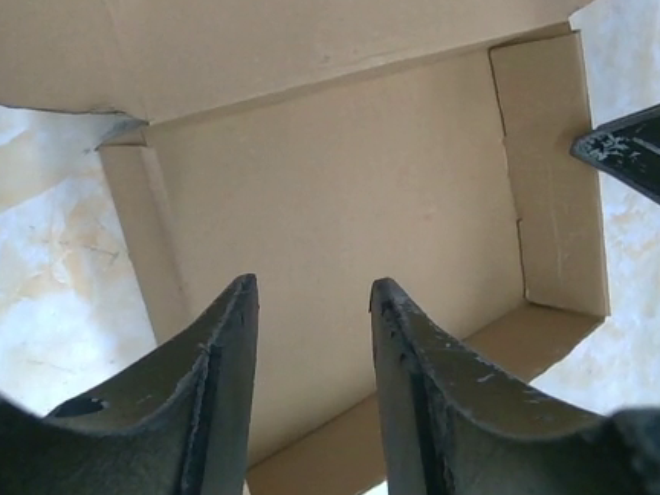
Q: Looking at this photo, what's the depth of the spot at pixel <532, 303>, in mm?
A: Approximately 425 mm.
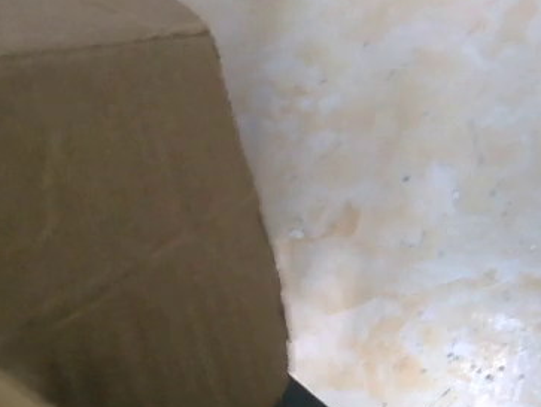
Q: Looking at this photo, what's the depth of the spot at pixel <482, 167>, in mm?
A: Approximately 308 mm.
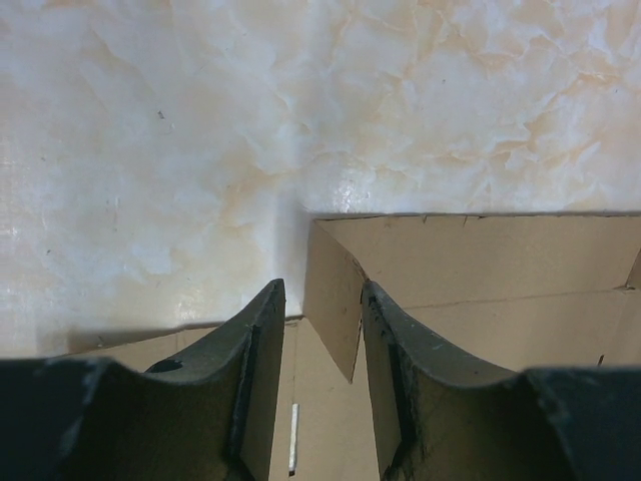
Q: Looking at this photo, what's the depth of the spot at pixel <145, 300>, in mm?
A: Approximately 194 mm.
